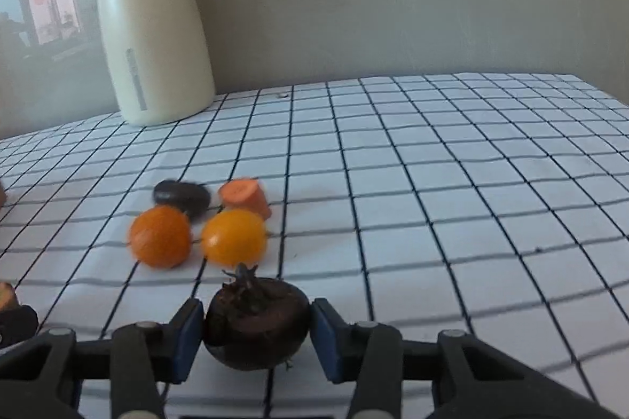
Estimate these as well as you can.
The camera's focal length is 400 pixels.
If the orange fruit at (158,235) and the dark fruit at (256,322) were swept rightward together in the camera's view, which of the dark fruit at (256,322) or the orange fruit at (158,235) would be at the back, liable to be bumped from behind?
the orange fruit
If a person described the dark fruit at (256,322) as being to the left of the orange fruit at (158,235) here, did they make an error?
yes
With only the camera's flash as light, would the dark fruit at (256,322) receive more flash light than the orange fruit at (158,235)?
yes
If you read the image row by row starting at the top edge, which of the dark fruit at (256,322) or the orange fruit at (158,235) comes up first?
the orange fruit
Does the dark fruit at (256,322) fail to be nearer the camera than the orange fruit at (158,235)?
no
